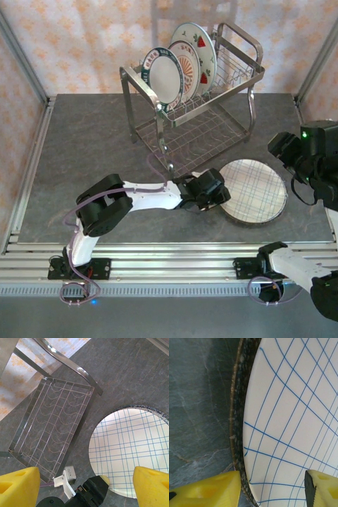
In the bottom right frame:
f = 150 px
**Question:** By how much, and which way, is the speckled plate seen at x=239, y=403 off to the side of the gripper?
**Answer:** Left 0.8 in.

**Question:** Up or down, in the image from the gripper's camera, to point the fingers at the speckled plate seen at x=239, y=403?
**Answer:** Up.

**Question:** Please estimate how far the speckled plate seen at x=239, y=403 lies ahead of the gripper tips along its pointing axis.
**Answer:** About 0.5 in.

